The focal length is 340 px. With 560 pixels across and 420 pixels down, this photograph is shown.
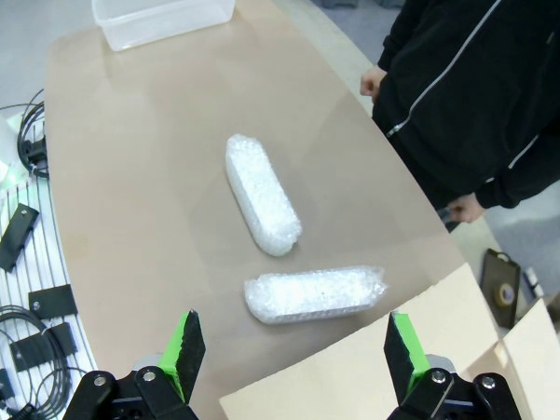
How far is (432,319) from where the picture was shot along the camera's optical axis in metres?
0.353

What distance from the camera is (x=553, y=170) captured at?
45.0 centimetres

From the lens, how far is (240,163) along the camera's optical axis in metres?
0.458

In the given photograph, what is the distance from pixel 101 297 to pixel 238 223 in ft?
0.760

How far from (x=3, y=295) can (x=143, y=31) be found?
2.079 feet

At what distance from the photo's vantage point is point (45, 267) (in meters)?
0.562

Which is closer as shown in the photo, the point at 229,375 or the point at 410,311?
the point at 410,311

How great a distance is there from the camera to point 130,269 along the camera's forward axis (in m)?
0.451

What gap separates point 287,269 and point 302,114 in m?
0.295

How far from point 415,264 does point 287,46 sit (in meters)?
0.527

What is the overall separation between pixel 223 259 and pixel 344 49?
6.386ft

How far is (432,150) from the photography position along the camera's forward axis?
1.935 ft

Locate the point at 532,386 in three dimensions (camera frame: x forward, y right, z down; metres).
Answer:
(0.339, 0.364, 0.247)

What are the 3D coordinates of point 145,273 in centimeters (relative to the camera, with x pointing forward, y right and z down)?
(45.1, -19.1, 8.9)

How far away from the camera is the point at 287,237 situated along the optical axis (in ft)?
1.421

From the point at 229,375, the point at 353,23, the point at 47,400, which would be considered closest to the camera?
the point at 229,375

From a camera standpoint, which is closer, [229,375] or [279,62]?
[229,375]

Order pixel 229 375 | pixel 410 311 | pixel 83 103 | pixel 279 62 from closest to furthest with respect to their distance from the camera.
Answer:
pixel 410 311, pixel 229 375, pixel 83 103, pixel 279 62

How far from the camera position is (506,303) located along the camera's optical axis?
143.2cm

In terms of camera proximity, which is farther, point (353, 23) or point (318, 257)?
point (353, 23)

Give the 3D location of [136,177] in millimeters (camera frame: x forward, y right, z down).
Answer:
(514, -232, -54)

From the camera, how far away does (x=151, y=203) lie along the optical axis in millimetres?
498

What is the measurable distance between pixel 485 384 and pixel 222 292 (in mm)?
406
